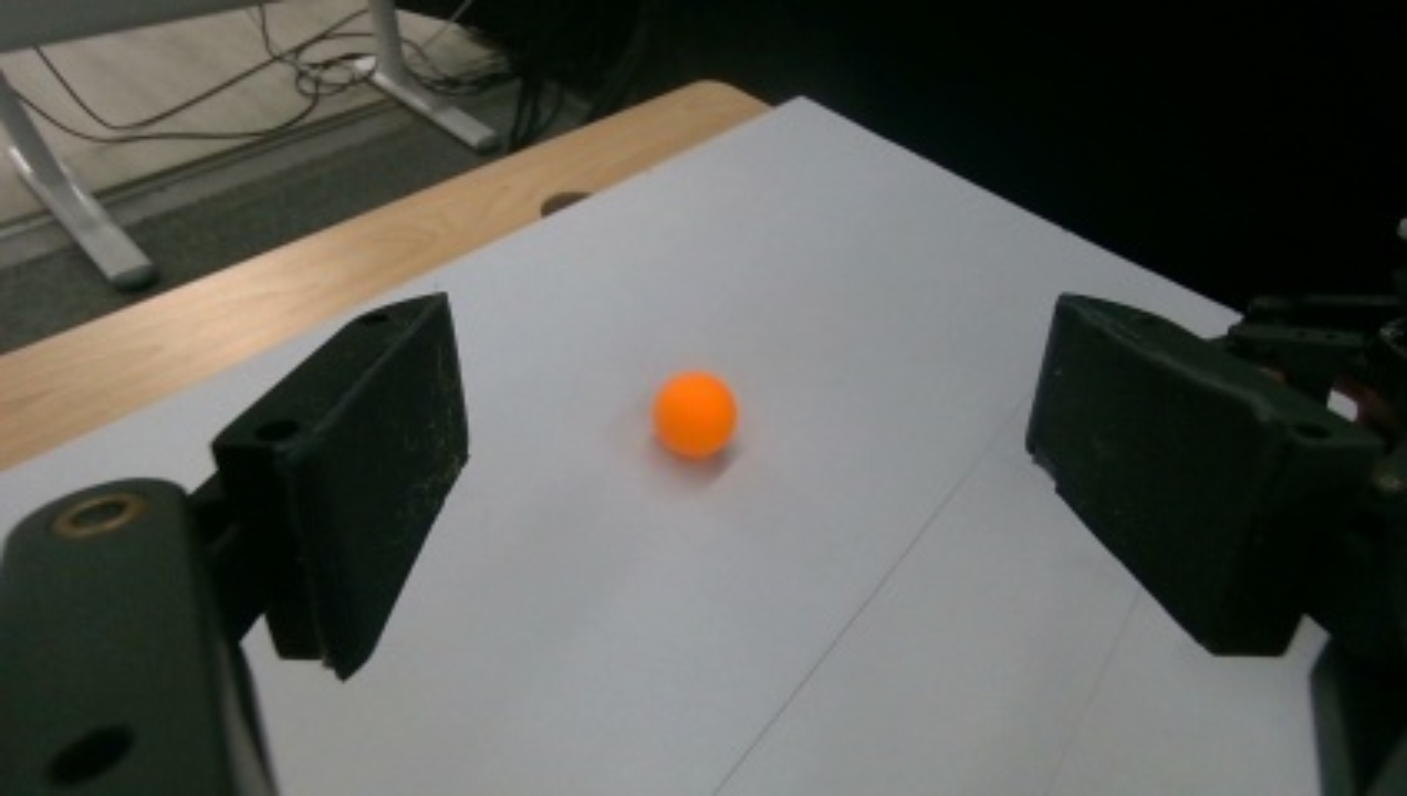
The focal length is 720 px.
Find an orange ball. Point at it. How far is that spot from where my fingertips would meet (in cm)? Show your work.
Where the fingertips would meet: pixel (734, 367), depth ≈ 10.8 cm
Orange ball: pixel (695, 412), depth ≈ 33.1 cm
Ahead = object depth - fingertip depth = 33.1 - 10.8 = 22.3 cm
Right of the fingertips ≈ -0.8 cm
Down from the fingertips ≈ 1.1 cm
Straight-line distance = sqrt(ahead^2 + right^2 + down^2) = sqrt(22.3^2 + (-0.8)^2 + 1.1^2) = 22.3 cm
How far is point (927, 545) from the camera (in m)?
0.336
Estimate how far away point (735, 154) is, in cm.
55.9
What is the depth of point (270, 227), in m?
1.503
